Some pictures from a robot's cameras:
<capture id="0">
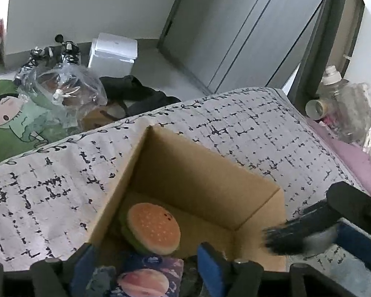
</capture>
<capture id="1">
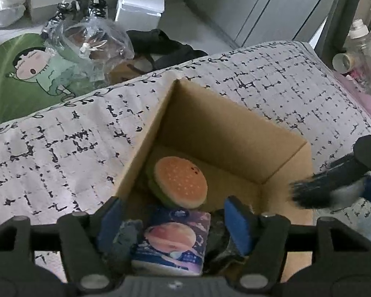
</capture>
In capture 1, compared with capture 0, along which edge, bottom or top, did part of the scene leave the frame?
Top.
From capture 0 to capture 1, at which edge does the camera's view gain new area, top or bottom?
Bottom.
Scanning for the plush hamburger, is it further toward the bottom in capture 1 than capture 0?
No.
